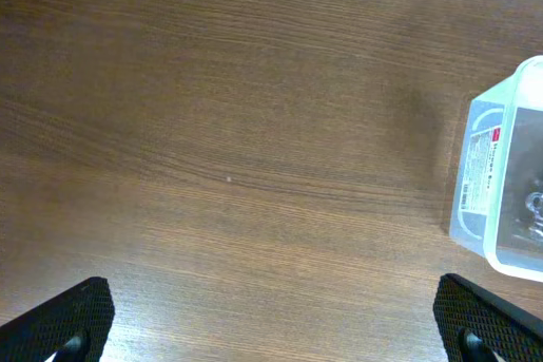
1. which closer to fingertip, the white label at [484, 140] or the container at [522, 171]
1. the container
2. the white label
2
